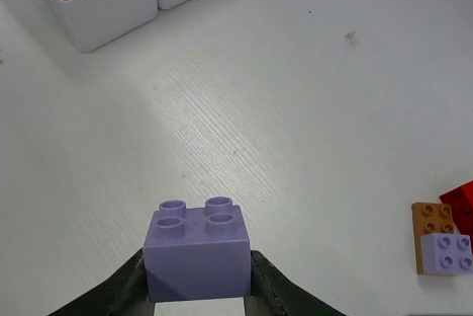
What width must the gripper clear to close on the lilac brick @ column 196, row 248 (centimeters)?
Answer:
3.1 cm
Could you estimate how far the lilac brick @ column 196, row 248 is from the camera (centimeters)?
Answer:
11.5 cm
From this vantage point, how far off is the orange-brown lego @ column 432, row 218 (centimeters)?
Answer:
34.6 cm
